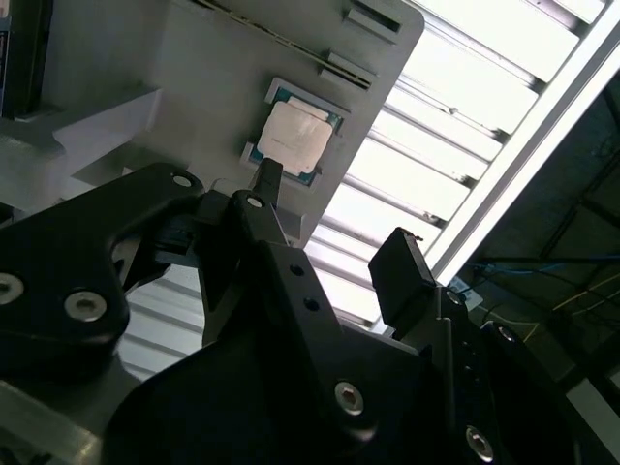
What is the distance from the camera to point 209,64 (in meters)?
0.25

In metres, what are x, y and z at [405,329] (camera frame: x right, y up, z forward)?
(0.031, -0.032, 0.122)

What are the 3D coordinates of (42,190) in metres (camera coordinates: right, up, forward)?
(-0.106, 0.016, 0.150)

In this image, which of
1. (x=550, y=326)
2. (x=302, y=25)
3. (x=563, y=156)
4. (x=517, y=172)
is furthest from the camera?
(x=550, y=326)

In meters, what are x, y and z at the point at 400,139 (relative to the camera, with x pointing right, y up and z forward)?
(0.068, 0.068, 0.283)

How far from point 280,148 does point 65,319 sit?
221mm

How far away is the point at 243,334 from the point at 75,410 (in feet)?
0.10

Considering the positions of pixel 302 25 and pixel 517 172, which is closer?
pixel 302 25

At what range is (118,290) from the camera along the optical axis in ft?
0.21

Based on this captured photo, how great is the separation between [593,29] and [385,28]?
0.471ft

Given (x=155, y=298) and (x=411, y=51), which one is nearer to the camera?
(x=411, y=51)

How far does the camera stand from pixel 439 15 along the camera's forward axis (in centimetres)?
24.5

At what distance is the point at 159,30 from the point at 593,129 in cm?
125.4

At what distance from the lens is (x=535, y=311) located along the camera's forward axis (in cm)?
136.7

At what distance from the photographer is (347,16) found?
24.0cm

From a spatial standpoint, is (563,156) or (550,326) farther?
(550,326)

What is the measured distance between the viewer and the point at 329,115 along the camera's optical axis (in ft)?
0.84

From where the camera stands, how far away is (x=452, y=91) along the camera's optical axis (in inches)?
10.53

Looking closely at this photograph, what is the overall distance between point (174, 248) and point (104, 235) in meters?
0.03

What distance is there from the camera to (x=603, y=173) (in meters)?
1.14

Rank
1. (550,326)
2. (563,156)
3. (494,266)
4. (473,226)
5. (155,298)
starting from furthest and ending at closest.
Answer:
(550,326)
(494,266)
(563,156)
(155,298)
(473,226)

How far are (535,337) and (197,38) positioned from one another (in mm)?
1594

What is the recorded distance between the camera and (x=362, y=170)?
11.57 inches
